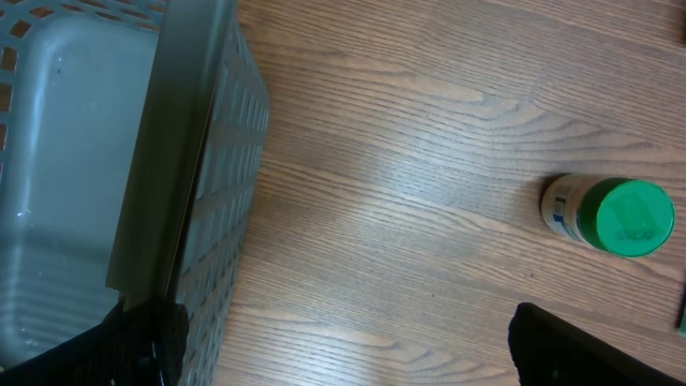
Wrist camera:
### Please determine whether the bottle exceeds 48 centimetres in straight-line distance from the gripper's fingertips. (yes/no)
No.

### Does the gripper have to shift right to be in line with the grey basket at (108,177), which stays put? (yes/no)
No.

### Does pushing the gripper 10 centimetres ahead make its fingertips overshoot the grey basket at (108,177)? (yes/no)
No.

